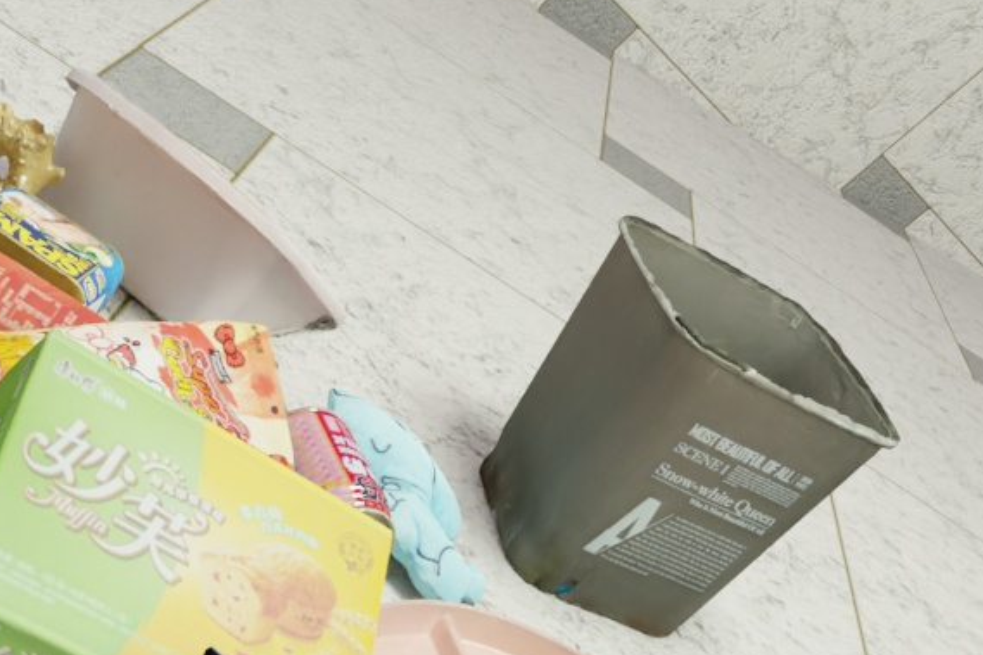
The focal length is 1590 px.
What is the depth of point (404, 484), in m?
1.006
